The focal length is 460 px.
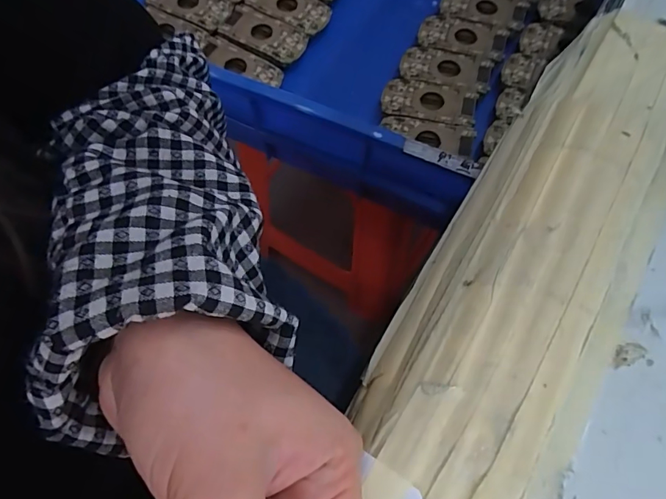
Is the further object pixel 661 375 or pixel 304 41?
pixel 304 41

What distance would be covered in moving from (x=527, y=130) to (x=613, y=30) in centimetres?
7.8

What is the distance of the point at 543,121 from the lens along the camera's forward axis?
9.04 inches

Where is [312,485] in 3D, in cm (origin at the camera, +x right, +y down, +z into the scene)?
(-0.7, 7.5, 14.3)

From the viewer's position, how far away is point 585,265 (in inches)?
7.49

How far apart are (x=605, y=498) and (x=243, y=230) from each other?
0.546ft

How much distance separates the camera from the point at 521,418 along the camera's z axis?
16.5 cm

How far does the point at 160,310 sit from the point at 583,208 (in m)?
0.175

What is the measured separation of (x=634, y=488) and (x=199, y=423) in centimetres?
15.4

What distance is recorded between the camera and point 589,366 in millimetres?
178

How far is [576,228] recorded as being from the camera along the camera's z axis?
19.6 centimetres

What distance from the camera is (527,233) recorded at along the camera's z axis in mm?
197

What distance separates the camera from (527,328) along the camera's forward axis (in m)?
0.179

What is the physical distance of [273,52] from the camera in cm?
51.2

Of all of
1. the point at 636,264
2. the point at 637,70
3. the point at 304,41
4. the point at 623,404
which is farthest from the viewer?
the point at 304,41

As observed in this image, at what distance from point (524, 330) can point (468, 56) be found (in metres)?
0.425

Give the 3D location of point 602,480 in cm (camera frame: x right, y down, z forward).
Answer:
(9.7, 8.3, 16.5)

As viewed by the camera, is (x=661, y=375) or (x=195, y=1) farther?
(x=195, y=1)

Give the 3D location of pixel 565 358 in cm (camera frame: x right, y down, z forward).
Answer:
(8.9, 4.2, 17.7)

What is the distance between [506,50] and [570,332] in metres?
0.437

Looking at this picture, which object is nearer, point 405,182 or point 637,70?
point 637,70

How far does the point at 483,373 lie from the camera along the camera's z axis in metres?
0.173

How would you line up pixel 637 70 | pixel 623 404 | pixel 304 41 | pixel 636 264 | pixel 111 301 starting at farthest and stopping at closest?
pixel 304 41
pixel 637 70
pixel 636 264
pixel 623 404
pixel 111 301
